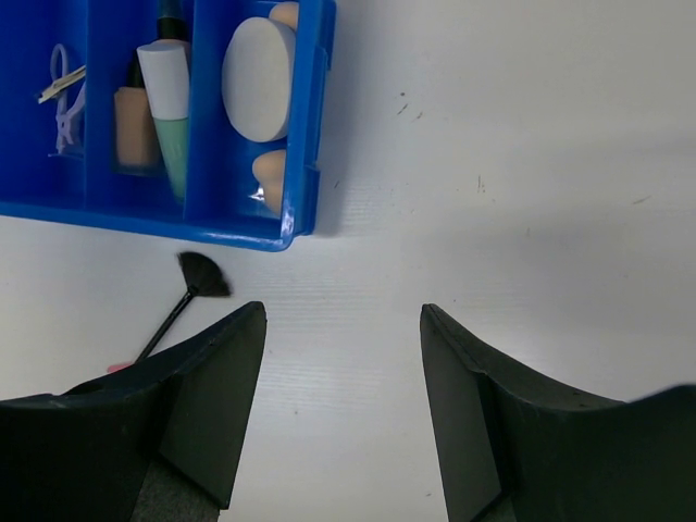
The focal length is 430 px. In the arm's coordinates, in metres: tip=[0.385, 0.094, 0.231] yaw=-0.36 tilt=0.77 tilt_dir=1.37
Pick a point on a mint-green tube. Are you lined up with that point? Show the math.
Mint-green tube: at (172, 131)
Going straight down, the gripper lands at: (392, 253)
Gap right in the image ≈ -0.157 m
Gap up in the image ≈ 0.094 m
Image right, in the arm's axes = (cos(yaw), sin(yaw)) = (cos(-0.36), sin(-0.36)) = (0.936, -0.352)
Image up, in the arm's axes = (-sin(yaw), cos(yaw)) = (0.352, 0.936)
Move = gap right × image right + gap up × image up = -0.157 × (0.936, -0.352) + 0.094 × (0.352, 0.936) = (-0.114, 0.143) m
New position = tip + move = (0.385, 0.094) + (-0.114, 0.143) = (0.271, 0.237) m
Length of the move = √((-0.114)² + 0.143²) = 0.183 m
Lined up (within 0.02 m)? 0.183 ≥ 0.02, so no
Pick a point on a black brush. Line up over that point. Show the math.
Black brush: at (203, 277)
Going straight down, the gripper lands at: (392, 253)
Gap right in the image ≈ -0.168 m
Gap up in the image ≈ -0.025 m
Image right, in the arm's axes = (cos(yaw), sin(yaw)) = (cos(-0.36), sin(-0.36)) = (0.936, -0.352)
Image up, in the arm's axes = (-sin(yaw), cos(yaw)) = (0.352, 0.936)
Move = gap right × image right + gap up × image up = -0.168 × (0.936, -0.352) + (-0.025) × (0.352, 0.936) = (-0.166, 0.036) m
New position = tip + move = (0.385, 0.094) + (-0.166, 0.036) = (0.219, 0.130) m
Length of the move = √((-0.166)² + 0.036²) = 0.170 m
Lined up to begin with (within 0.02 m)? 0.170 ≥ 0.02, so no
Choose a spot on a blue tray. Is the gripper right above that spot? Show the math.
Blue tray: at (126, 26)
Going straight down, the gripper lands at: (392, 253)
Gap right in the image ≈ -0.206 m
Gap up in the image ≈ 0.179 m
Image right, in the arm's axes = (cos(yaw), sin(yaw)) = (cos(-0.36), sin(-0.36)) = (0.936, -0.352)
Image up, in the arm's axes = (-sin(yaw), cos(yaw)) = (0.352, 0.936)
Move = gap right × image right + gap up × image up = -0.206 × (0.936, -0.352) + 0.179 × (0.352, 0.936) = (-0.130, 0.240) m
New position = tip + move = (0.385, 0.094) + (-0.130, 0.240) = (0.255, 0.334) m
Length of the move = √((-0.130)² + 0.240²) = 0.273 m
Lined up (within 0.02 m)? 0.273 ≥ 0.02, so no
